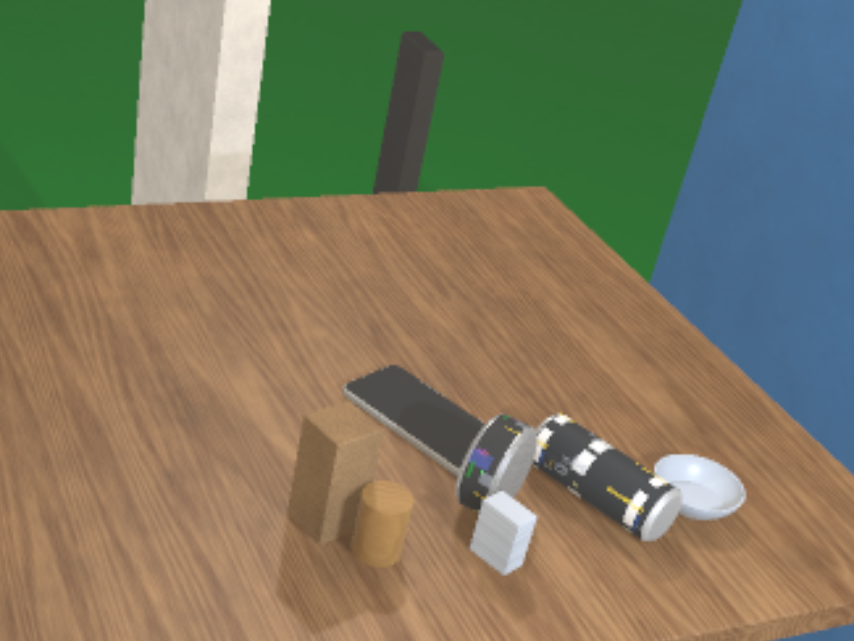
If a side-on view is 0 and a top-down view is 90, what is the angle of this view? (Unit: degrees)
30°
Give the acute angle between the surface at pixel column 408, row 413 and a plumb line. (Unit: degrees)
89°
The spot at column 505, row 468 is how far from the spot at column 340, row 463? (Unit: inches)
6 inches
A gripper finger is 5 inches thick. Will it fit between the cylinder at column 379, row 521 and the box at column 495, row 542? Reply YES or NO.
NO
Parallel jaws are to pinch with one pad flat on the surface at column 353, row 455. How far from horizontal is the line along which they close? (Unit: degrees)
1°
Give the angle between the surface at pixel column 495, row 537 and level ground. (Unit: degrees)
90°
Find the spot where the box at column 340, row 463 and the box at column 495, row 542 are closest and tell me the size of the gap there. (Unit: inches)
4 inches
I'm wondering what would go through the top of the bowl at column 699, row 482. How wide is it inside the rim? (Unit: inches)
3 inches
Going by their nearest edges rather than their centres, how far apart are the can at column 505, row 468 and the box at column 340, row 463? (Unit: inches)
3 inches
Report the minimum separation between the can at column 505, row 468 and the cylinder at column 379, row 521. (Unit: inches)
2 inches
